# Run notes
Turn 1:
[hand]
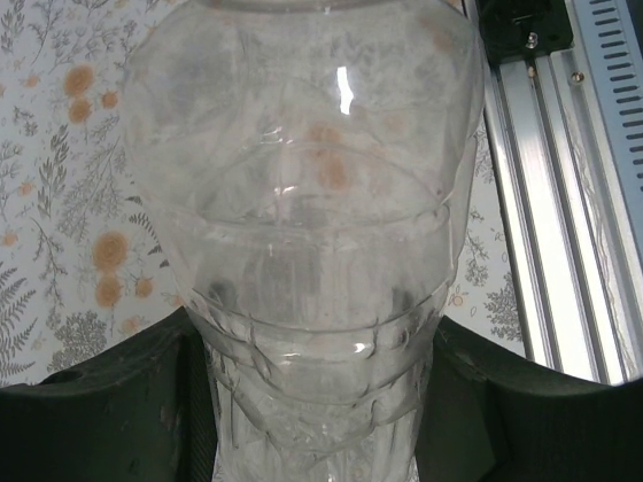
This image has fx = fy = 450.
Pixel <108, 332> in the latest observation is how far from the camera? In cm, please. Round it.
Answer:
43 centimeters
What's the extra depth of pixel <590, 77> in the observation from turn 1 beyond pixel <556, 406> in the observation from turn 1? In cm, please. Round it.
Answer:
34 centimeters
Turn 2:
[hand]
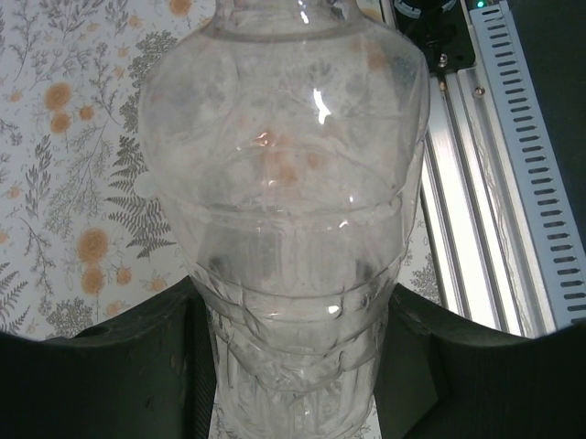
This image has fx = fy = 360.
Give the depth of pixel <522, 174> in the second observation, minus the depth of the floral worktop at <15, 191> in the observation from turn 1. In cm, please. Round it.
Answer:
-14 centimeters
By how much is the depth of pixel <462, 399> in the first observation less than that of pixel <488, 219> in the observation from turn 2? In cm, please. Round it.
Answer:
27 centimeters
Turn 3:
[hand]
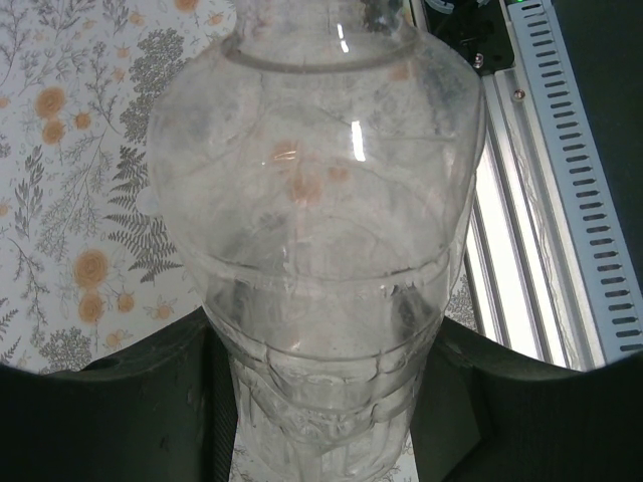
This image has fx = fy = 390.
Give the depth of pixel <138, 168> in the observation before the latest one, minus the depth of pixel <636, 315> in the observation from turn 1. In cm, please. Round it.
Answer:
9 centimeters
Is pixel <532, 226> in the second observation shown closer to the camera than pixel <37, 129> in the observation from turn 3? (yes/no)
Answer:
Yes
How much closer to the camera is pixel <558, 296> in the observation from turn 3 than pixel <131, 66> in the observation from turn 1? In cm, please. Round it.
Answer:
16 centimeters
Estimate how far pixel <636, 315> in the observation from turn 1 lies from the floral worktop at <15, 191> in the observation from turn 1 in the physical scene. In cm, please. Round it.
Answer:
61 centimeters
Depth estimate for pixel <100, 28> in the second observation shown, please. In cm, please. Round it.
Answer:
48 centimeters
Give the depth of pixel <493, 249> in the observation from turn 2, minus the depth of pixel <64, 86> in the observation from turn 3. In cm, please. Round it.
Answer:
-12 centimeters
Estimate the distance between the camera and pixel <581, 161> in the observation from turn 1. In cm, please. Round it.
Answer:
37 centimeters
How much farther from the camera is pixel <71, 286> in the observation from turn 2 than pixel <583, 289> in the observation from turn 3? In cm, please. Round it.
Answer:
8 centimeters
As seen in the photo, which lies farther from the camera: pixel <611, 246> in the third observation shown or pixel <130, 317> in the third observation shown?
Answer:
Pixel <130, 317> in the third observation shown
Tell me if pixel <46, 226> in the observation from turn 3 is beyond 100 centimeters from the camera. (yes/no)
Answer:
No
